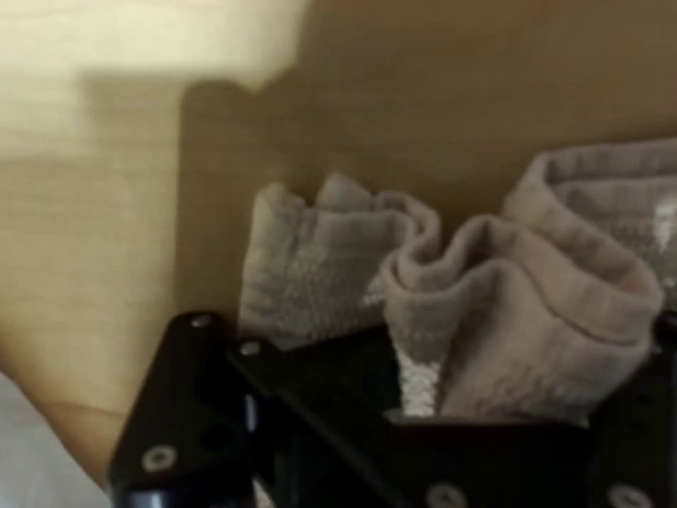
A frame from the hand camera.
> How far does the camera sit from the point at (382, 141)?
Approx. 11.9 centimeters.
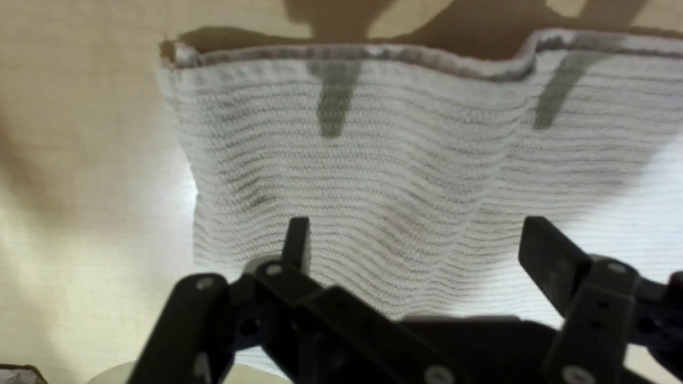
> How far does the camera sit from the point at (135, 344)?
Approx. 28.4 centimeters.
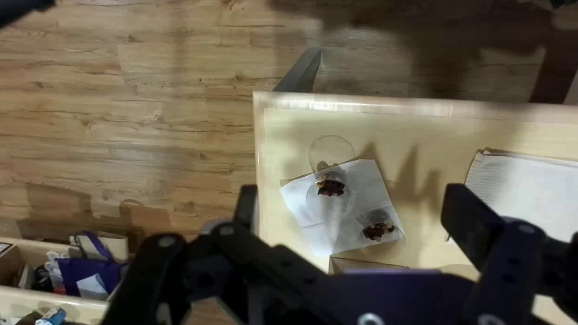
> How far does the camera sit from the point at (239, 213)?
Approx. 13.0 centimeters.
